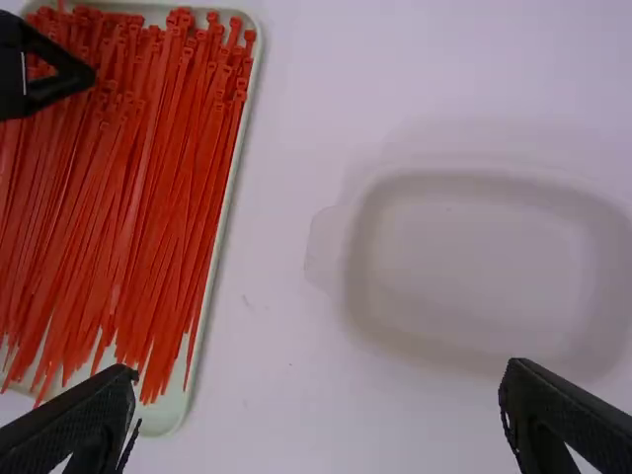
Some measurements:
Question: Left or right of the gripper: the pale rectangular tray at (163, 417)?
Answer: Pretty sure it's left.

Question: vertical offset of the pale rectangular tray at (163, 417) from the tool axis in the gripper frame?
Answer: The gripper's vertical error to the pale rectangular tray at (163, 417), expressed in its own frame, is 21 centimeters down.

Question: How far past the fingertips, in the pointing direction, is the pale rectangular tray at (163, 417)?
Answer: The pale rectangular tray at (163, 417) is 16 centimeters ahead.

